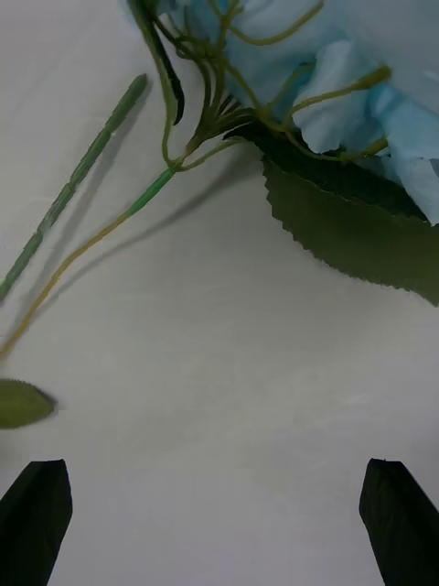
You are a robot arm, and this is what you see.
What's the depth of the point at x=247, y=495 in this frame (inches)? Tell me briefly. Along the camera's viewing axis, the point at x=247, y=495 is 8 inches out.
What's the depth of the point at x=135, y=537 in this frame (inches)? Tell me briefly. Along the camera's viewing axis, the point at x=135, y=537 is 9 inches out.
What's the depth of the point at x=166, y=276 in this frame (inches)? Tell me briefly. Along the camera's viewing axis, the point at x=166, y=276 is 7 inches out.
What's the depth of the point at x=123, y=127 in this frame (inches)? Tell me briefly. Along the camera's viewing axis, the point at x=123, y=127 is 7 inches out.
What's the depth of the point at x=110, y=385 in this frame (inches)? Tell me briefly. Along the camera's viewing axis, the point at x=110, y=385 is 8 inches out.
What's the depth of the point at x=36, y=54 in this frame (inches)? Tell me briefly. Along the camera's viewing axis, the point at x=36, y=54 is 7 inches out.
